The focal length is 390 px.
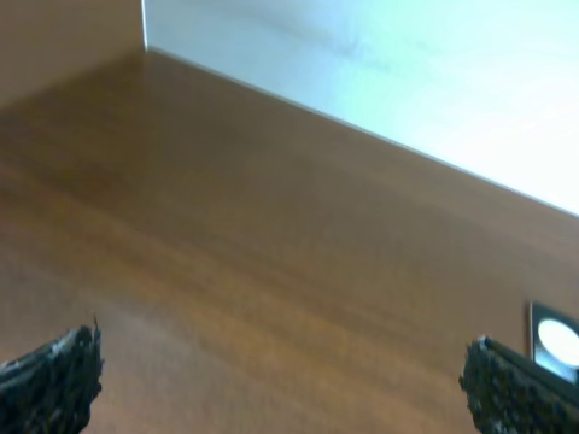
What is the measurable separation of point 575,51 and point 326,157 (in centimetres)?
37.9

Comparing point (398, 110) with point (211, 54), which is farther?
point (211, 54)

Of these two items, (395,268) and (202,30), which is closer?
(395,268)

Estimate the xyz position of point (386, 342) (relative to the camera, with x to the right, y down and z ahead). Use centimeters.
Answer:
(10.1, 13.1, 40.6)

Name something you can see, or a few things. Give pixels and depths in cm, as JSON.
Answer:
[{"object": "phone", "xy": [561, 344], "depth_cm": 44.4}]

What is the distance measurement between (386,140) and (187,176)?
1.232ft

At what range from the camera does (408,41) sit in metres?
0.614

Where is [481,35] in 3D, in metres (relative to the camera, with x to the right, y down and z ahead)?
(0.284, -0.268, 0.573)

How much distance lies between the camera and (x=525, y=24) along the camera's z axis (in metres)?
0.546

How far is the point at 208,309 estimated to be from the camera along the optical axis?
390mm

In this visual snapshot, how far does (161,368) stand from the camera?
338 millimetres

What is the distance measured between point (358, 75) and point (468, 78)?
175mm

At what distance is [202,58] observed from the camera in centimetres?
76.4

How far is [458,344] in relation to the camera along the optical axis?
424 mm

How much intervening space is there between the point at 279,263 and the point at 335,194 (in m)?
0.163

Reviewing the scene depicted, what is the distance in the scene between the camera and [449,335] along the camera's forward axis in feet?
1.407

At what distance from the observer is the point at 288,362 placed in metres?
0.368

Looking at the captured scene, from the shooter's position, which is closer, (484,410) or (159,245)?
(484,410)
